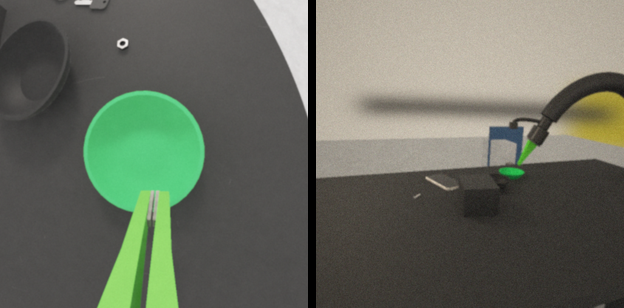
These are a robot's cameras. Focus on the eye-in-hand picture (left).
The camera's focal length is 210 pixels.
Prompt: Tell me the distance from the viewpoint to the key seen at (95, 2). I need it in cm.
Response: 17.7 cm

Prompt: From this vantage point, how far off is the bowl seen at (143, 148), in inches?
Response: 6.9 in

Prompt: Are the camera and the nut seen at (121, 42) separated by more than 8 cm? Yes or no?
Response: yes

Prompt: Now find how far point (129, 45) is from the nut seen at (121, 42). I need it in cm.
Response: 0.8 cm

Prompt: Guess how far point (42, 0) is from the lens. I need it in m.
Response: 0.188 m

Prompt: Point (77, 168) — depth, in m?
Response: 0.185 m

